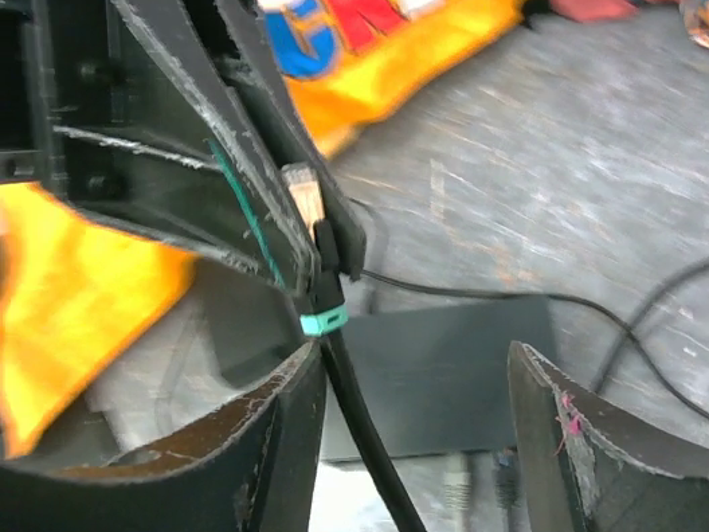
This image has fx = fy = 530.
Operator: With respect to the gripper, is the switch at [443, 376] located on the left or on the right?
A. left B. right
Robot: B. right
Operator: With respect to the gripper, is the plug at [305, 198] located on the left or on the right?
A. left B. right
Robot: A. left
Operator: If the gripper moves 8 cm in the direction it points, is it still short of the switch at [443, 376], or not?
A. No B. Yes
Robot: B. Yes
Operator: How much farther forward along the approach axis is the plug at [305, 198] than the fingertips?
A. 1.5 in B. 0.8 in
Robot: B. 0.8 in
